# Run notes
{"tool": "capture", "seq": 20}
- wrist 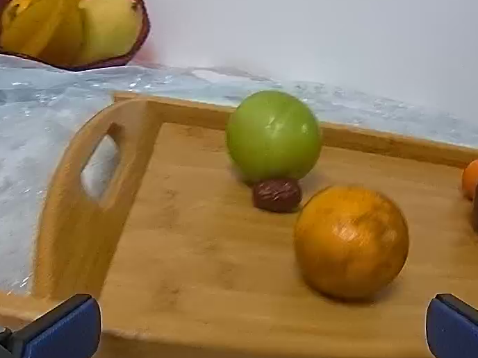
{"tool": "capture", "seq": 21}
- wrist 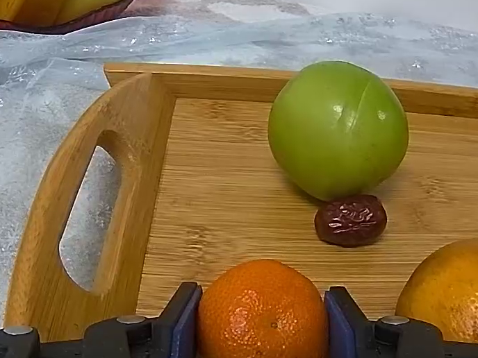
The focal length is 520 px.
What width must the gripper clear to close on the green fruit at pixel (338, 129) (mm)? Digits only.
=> 58
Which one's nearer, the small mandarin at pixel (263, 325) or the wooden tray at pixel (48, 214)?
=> small mandarin
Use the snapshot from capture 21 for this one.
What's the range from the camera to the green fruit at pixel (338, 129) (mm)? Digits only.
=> 203
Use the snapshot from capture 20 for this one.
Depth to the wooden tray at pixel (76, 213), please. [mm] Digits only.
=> 229
